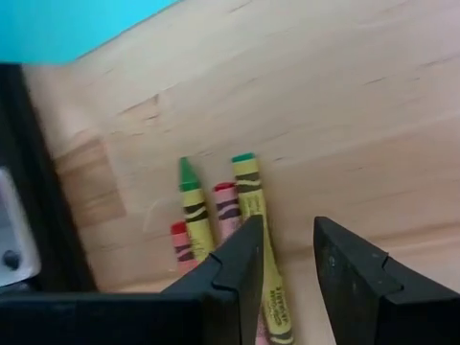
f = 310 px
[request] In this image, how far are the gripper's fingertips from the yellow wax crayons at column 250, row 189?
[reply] 0.8in
